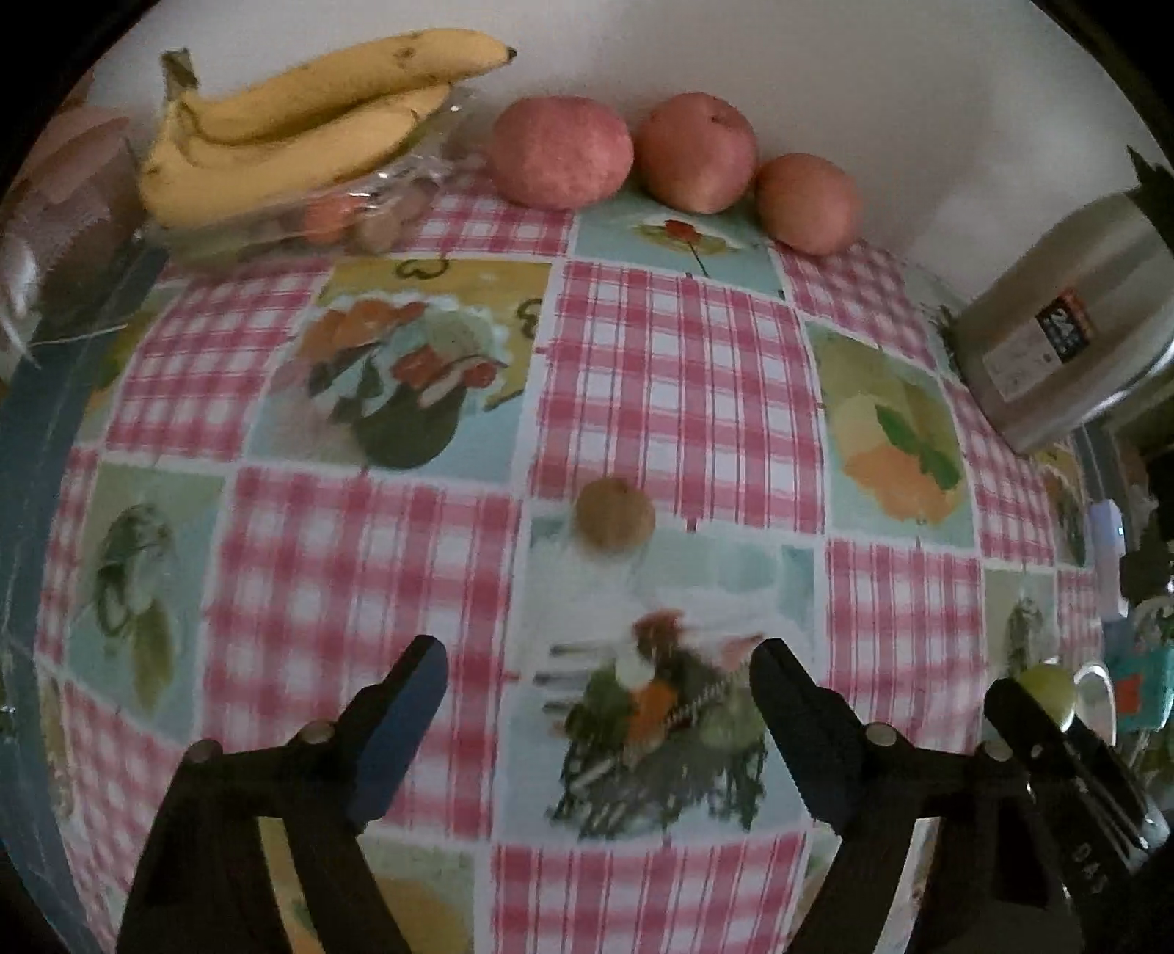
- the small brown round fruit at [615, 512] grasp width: 2.7 centimetres
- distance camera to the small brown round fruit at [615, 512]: 14.3 centimetres
